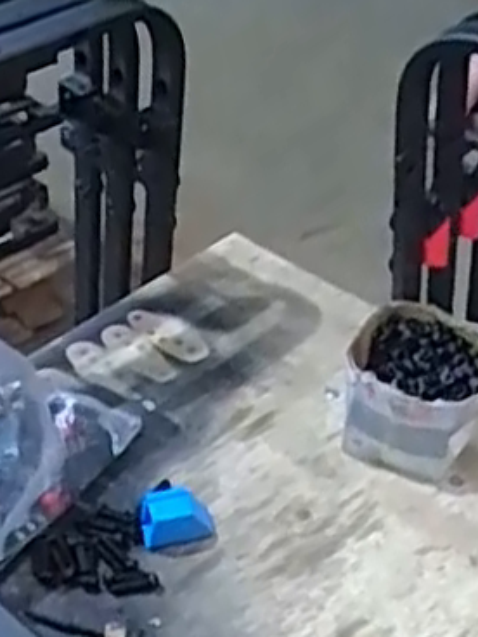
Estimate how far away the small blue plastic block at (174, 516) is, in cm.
84.1
